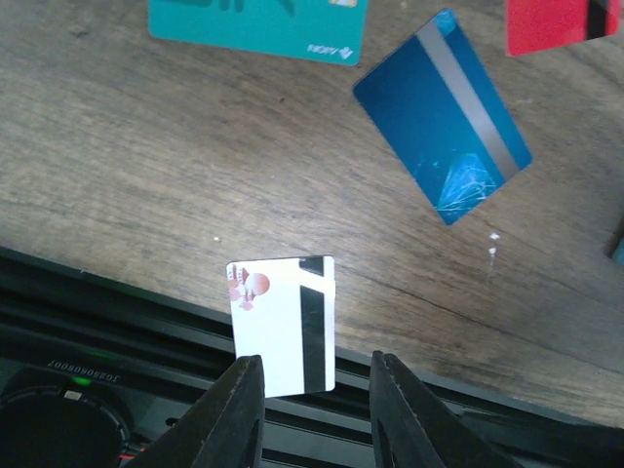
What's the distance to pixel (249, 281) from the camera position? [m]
0.194
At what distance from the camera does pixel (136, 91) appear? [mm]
158
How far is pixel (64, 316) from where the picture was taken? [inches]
7.6
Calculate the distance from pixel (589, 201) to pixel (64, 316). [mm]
283
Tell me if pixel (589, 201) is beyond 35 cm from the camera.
no
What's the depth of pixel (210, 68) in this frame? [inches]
6.2
